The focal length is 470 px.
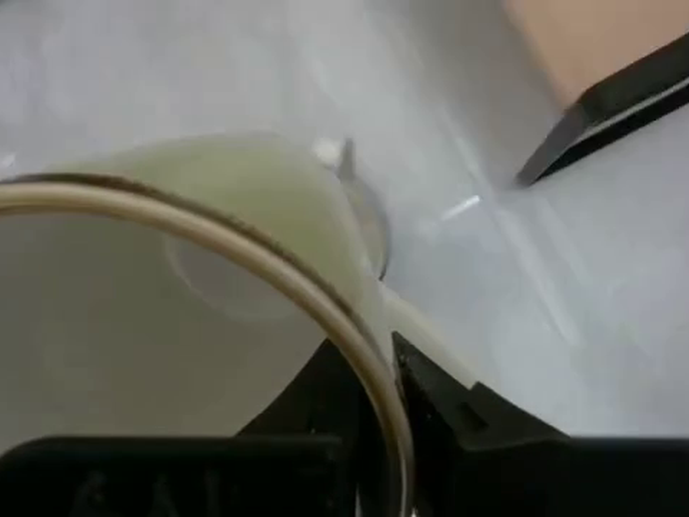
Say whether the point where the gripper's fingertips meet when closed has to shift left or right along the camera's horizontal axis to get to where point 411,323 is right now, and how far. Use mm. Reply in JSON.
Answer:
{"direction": "right", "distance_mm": 44}

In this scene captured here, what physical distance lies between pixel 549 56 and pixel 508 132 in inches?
5.81

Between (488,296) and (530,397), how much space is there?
7.5 centimetres

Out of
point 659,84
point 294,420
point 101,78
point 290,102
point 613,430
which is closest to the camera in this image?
point 294,420

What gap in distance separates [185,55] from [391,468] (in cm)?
40.4

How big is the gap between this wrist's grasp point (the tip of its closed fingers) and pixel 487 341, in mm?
252

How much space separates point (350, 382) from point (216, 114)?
14.07 inches

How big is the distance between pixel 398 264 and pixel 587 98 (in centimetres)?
19.7

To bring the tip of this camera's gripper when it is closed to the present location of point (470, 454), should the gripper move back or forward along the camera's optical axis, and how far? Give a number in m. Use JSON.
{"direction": "back", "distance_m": 0.055}

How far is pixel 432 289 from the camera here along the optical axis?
1.136ft

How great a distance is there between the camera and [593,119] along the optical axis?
0.572 feet

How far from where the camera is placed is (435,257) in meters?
0.346

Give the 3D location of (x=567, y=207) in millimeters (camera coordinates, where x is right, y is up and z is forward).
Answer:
(153, 35, 326)

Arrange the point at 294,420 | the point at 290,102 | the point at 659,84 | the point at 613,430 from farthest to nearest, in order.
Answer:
the point at 290,102 → the point at 613,430 → the point at 659,84 → the point at 294,420

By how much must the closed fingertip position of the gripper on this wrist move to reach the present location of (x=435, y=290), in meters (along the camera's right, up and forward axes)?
(0.062, -0.005, 0.236)

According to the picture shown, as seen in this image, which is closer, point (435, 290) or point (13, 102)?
point (435, 290)

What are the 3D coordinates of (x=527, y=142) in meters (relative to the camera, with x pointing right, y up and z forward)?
(0.127, 0.081, 0.331)

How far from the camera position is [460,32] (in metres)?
0.342

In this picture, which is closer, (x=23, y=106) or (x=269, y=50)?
(x=269, y=50)

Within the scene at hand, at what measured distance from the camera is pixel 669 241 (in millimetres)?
313

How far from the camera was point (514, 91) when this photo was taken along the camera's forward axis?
1.095 ft

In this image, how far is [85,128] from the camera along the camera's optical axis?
413 millimetres

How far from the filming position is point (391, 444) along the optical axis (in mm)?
75

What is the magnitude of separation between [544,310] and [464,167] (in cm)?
11.6

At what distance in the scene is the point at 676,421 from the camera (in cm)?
31.2

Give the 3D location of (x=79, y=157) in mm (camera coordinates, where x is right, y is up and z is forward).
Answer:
(-244, 93, 414)

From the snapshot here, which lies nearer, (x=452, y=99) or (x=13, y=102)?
(x=452, y=99)
